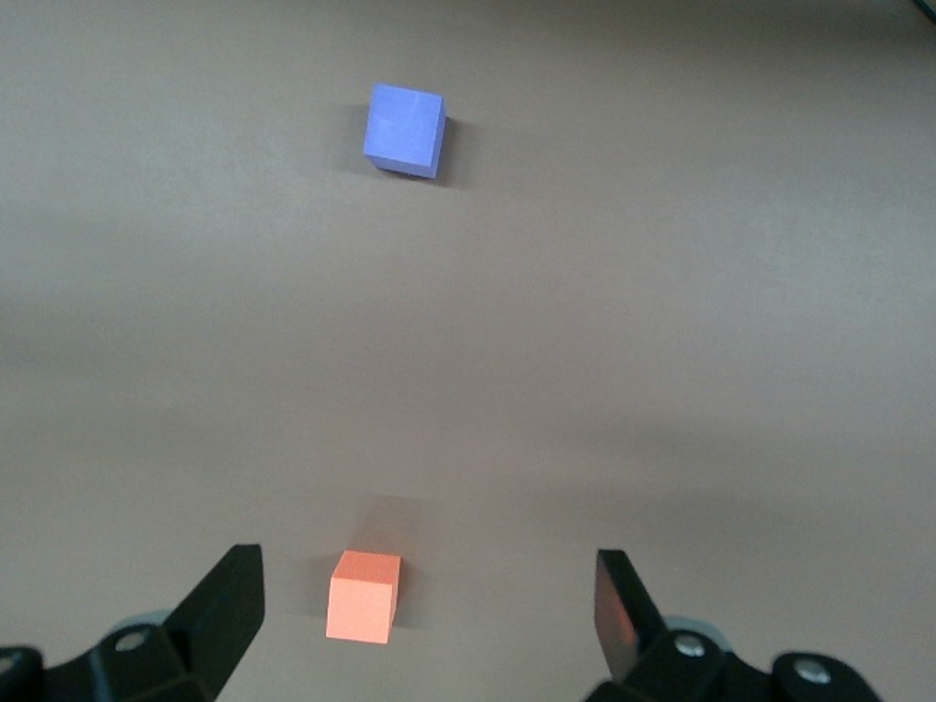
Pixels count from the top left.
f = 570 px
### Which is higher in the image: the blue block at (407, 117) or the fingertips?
The blue block at (407, 117)

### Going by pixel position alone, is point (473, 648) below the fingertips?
Yes

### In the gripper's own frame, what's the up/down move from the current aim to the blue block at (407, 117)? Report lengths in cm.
Up: 22.4 cm

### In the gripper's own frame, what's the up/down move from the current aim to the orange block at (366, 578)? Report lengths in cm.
Down: 20.5 cm

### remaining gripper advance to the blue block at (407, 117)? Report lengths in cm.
35.1 cm

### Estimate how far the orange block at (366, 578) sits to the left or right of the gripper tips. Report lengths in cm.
Left: 8.9 cm

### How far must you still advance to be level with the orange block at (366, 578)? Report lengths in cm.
36.9 cm

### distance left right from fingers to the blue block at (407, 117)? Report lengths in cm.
Left: 4.1 cm

